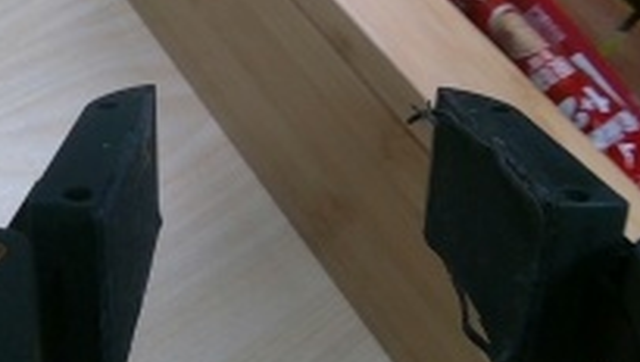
What's the z-distance of the spot at (391, 248) from the camera, in cm?

17.3 cm

Give me the range from the camera to the spot at (245, 10). In cm, please.

17.7 cm

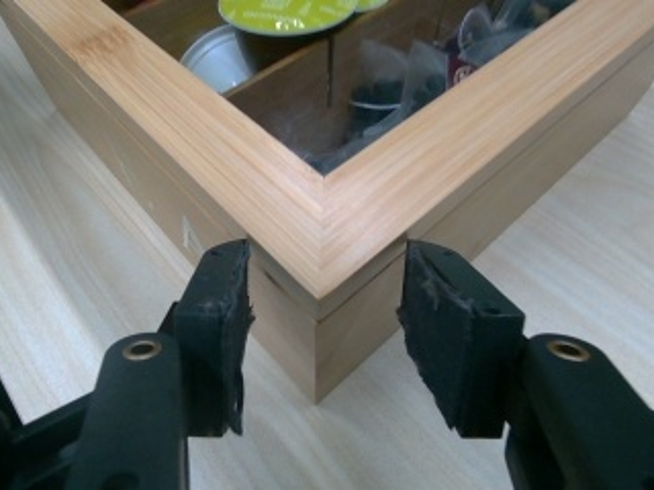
What's the z-distance of the spot at (516, 297) from the camera, in cm?

19.1 cm

Give me the range from the camera to the spot at (117, 119). In cm, please.

13.5 cm

